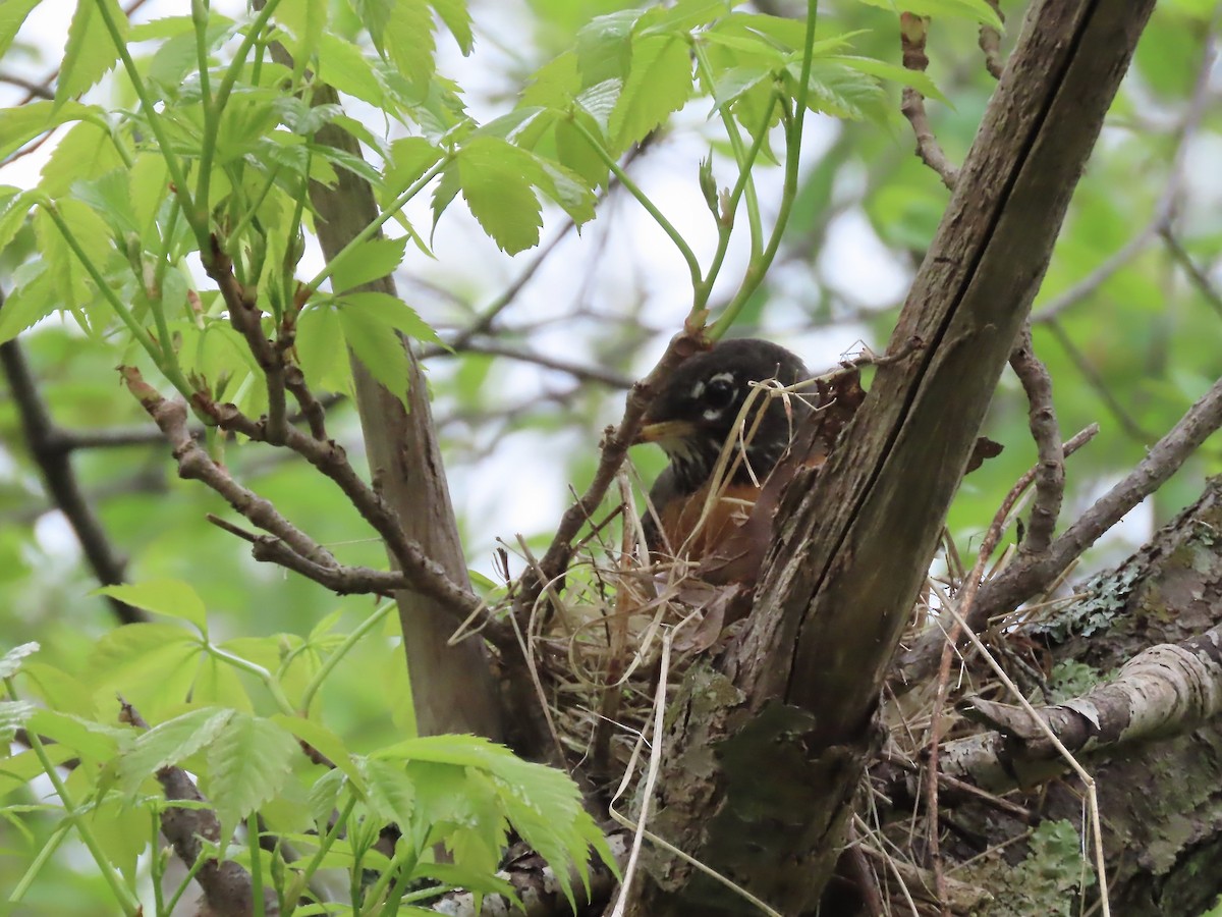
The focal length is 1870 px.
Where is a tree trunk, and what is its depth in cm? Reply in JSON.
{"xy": [413, 488], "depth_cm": 54.7}
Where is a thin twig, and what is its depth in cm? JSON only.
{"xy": [1044, 444], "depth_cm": 56.8}
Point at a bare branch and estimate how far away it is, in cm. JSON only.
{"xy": [1163, 198], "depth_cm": 90.9}
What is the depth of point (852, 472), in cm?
43.7
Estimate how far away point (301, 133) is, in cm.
43.6
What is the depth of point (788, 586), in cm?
44.7
